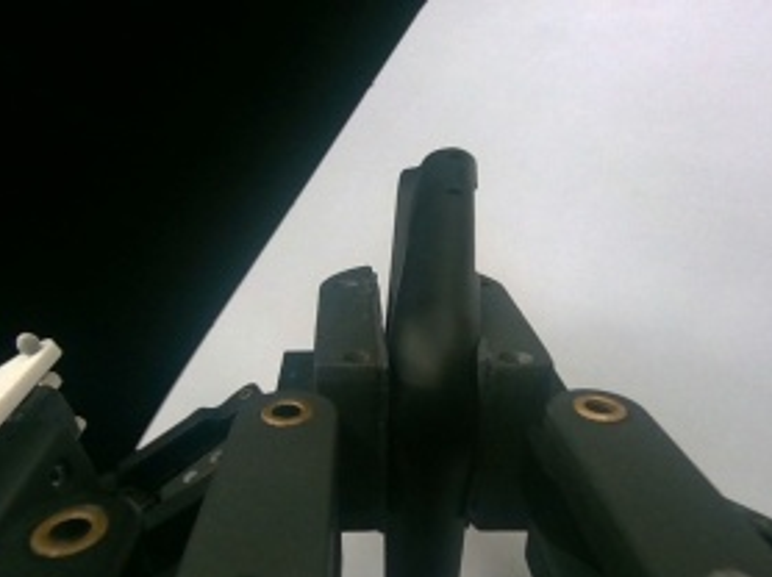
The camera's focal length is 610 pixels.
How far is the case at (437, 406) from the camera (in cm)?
8.5
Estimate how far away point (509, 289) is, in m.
0.307
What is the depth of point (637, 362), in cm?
24.2
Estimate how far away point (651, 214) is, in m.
0.269
